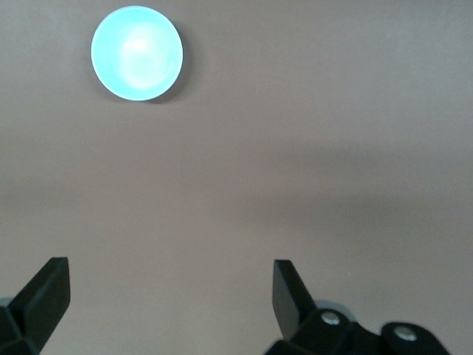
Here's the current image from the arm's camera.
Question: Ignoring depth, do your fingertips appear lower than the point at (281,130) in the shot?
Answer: Yes.

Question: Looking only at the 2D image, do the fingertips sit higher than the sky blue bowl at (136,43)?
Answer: No.

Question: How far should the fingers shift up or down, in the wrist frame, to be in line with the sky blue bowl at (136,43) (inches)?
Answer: Up 6.2 inches.

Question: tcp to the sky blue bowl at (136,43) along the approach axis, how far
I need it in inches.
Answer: 13.3 inches.

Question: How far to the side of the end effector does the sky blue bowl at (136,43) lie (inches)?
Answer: Left 2.8 inches.

